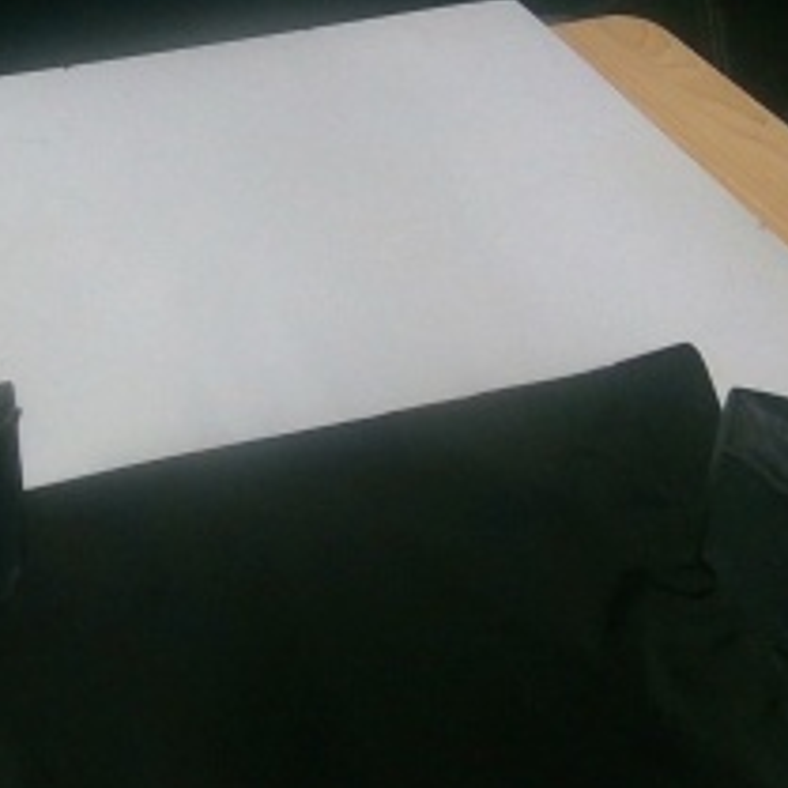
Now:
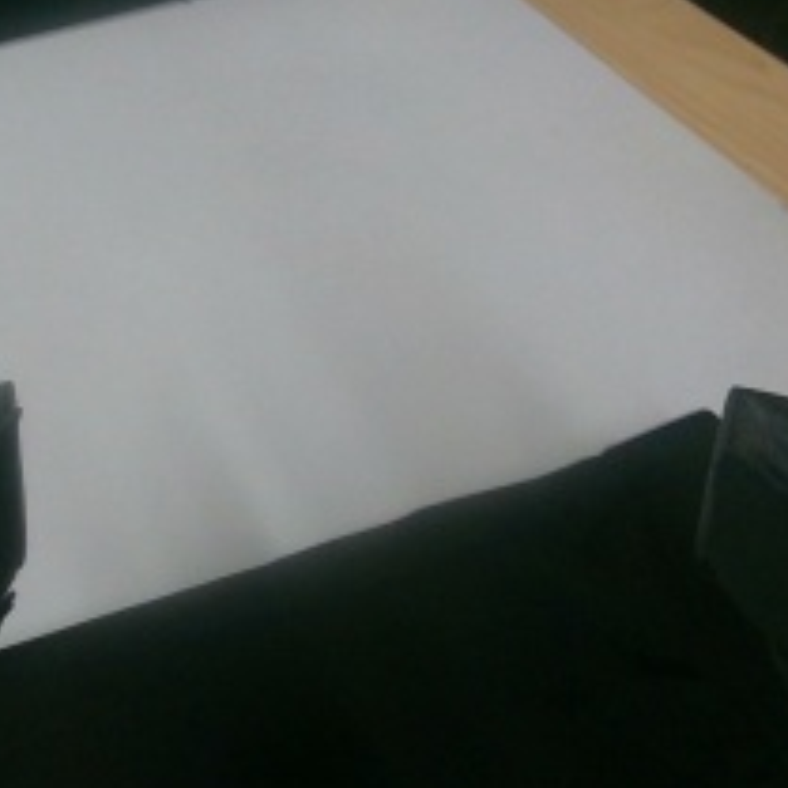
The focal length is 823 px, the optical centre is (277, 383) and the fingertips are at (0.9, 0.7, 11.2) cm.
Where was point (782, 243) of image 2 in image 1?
[755, 251]
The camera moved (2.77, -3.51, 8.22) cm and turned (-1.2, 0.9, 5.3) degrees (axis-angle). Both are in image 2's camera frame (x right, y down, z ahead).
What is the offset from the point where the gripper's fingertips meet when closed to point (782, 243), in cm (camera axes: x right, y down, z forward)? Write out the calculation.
In image 1: (755, 251)
Lens distortion: small
Corrected for the turn = (755, 251) rotated by (1.2, -0.9, -5.3) degrees = (725, 192)
Parallax in x = 725 - 782 = -57 px
Pixels from centre = 725 - 277 = 448 px
Depth = (focal length * move right - pixels from centre * move ahead) / parallax = (823 * 2.77 - 448 * 8.22) / (-57) = (2279.71 - 3682.56) / (-57) = -1402.85 / (-57) = 24.6 cm
Right of the camera = (x - centre x) * depth / focal length = (782 - 277) * 24.6 / 823 = 15.1 cm
Down from the camera = (y - centre y) * depth / focal length = (243 - 383) * 24.6 / 823 = -4.2 cm
From the fingertips = (right, down, depth) - fingertips = (15.1, -4.2, 24.6) - (0.9, 0.7, 11.2) = (14.2, -4.9, 13.4) cm
Between the fingers? no
